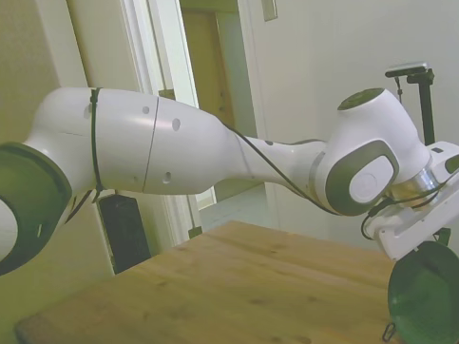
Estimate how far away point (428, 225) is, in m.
0.579
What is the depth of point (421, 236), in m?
0.582
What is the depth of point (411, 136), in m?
0.505
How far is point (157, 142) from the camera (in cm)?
37.7
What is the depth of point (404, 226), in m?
0.574
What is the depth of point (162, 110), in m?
0.390
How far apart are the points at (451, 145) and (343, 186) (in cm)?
21.0
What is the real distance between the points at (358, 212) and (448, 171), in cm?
15.4
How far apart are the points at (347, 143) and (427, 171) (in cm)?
12.9
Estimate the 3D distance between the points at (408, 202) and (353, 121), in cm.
15.3
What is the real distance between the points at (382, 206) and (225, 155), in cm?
25.9
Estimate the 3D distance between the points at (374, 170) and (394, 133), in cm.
6.1
